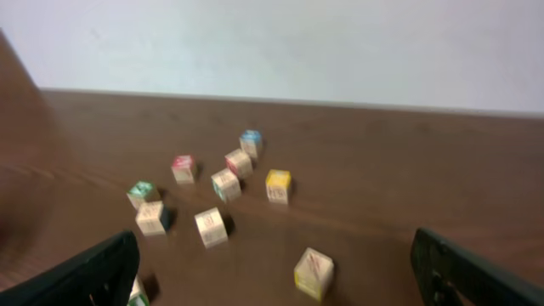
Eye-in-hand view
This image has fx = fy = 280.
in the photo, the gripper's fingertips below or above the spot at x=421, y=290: above
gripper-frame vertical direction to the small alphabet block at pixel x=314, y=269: down
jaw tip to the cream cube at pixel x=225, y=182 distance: 12 inches
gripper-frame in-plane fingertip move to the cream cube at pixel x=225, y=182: left: 3 inches / down: 5 inches
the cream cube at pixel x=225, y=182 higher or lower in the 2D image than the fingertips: higher
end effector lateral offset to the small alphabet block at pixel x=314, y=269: right: 2 inches
